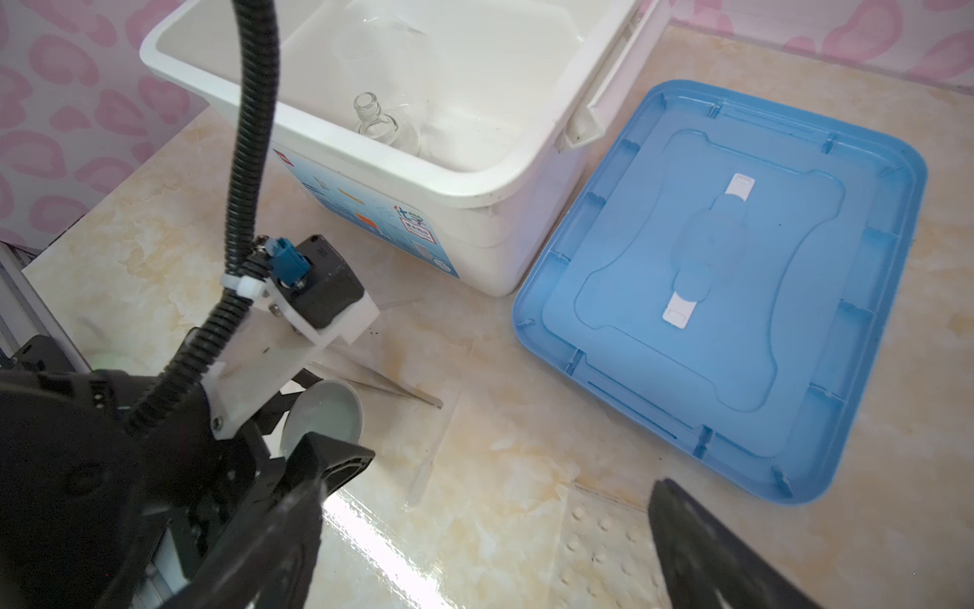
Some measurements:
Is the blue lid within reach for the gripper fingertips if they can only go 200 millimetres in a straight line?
no

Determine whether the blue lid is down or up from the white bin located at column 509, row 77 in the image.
down

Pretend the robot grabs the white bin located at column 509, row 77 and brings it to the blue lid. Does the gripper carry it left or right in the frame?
right

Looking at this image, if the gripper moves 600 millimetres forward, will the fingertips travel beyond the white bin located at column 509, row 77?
yes

